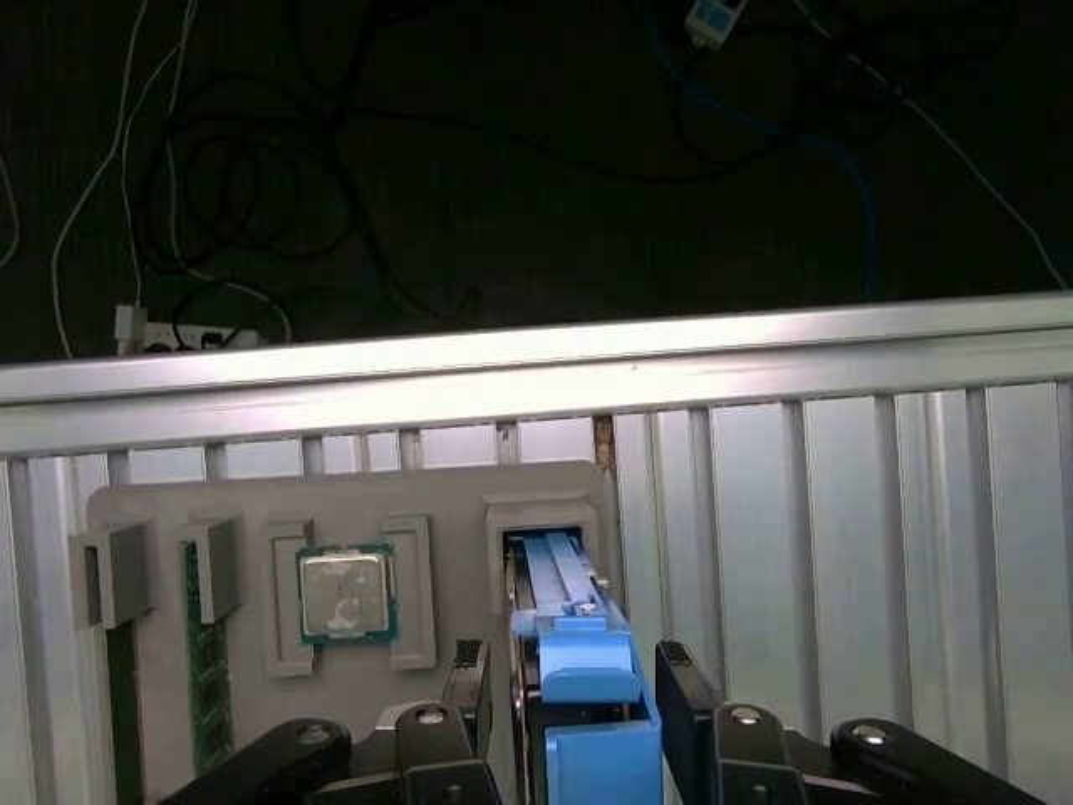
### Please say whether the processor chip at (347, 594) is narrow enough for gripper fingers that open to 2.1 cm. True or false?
false

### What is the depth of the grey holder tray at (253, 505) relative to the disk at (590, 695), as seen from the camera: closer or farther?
farther

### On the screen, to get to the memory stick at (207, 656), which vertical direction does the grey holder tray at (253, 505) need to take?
down

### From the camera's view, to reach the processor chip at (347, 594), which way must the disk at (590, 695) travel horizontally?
left

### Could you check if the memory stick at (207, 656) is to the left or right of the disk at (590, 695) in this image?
left

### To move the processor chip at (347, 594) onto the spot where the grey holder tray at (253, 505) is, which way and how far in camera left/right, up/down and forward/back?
left: 4.0 cm, up: 3.2 cm, forward: 1.0 cm

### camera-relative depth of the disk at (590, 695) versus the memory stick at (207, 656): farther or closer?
closer

